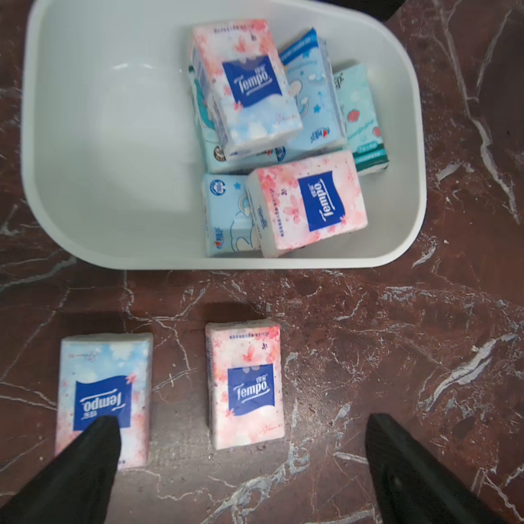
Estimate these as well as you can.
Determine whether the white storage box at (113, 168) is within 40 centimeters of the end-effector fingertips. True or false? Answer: True.
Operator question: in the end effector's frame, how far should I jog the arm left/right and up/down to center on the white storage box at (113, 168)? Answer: 9.4 centimeters left; 4.7 centimeters up.
